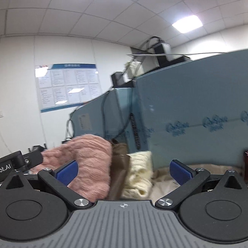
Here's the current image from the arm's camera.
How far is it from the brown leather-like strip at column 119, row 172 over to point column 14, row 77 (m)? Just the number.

2.249

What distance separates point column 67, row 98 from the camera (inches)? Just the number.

86.1

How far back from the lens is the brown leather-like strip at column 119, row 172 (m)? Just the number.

0.284

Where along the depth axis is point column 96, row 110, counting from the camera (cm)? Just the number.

52.5

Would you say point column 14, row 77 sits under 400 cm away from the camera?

Yes

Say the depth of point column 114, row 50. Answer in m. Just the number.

2.968

